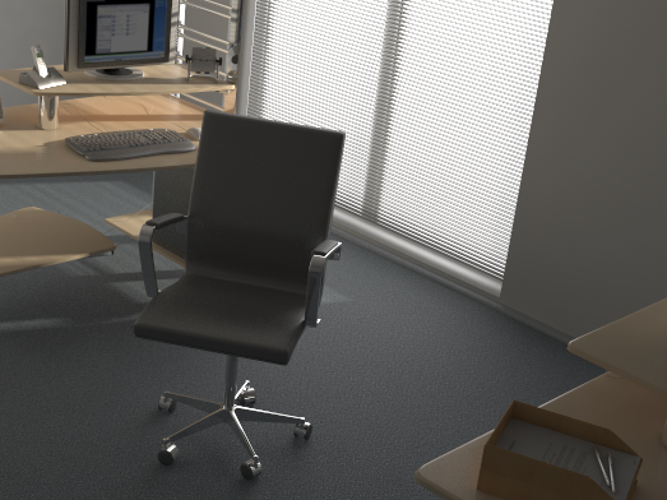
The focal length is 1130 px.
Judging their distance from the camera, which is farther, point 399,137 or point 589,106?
point 399,137

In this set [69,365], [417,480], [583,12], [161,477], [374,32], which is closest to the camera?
[417,480]

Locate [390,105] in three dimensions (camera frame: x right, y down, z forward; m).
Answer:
(0.28, -0.72, 5.59)

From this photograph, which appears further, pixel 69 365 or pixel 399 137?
pixel 399 137

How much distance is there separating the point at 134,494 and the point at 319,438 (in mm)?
714

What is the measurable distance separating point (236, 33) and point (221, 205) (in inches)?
47.3

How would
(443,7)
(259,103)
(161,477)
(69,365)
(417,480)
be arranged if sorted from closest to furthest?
(417,480), (161,477), (69,365), (443,7), (259,103)

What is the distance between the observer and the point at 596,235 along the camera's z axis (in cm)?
468

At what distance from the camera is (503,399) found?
4.35 m

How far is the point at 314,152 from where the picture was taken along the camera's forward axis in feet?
12.3

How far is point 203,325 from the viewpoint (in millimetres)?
3449

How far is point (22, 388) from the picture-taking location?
4041mm

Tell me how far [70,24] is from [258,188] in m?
1.23

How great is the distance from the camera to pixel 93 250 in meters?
4.53

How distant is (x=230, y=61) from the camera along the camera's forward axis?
4.79 meters

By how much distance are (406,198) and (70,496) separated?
2540 millimetres

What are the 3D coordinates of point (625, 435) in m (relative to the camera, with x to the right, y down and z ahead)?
(0.71, 0.45, 2.74)

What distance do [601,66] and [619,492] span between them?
2.51 m

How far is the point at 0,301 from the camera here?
4647 millimetres

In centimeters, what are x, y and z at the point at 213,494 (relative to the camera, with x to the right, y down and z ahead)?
(-38, 77, 358)

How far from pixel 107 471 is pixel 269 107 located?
288 centimetres

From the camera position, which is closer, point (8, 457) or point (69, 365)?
point (8, 457)

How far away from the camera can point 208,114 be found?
380 cm
